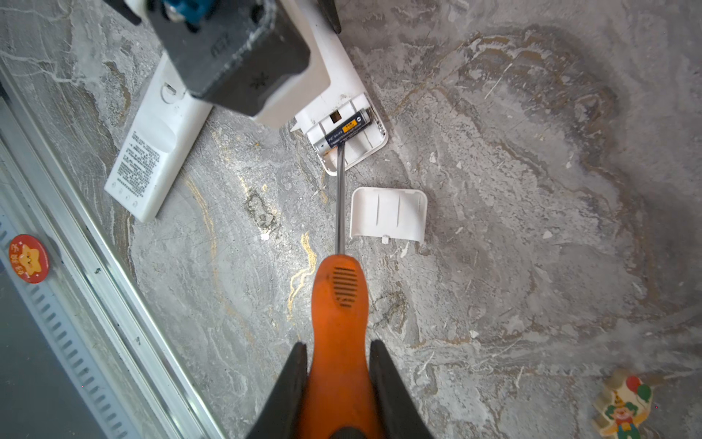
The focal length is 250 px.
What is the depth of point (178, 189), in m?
0.224
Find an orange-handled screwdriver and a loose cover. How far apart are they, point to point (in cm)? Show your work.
Orange-handled screwdriver: pixel (339, 304), depth ≈ 8.7 cm
Loose cover: pixel (388, 215), depth ≈ 18.7 cm
Gap in the image plane ≈ 4.9 cm
Depth gap = 18.7 - 8.7 = 10.0 cm
Distance = sqrt(gap in the image plane^2 + depth gap^2) = sqrt(4.9^2 + 10.0^2) = 11.1 cm
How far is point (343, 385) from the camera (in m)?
0.070
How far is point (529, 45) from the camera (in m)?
0.165
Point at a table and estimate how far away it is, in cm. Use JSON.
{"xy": [532, 190], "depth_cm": 17.3}
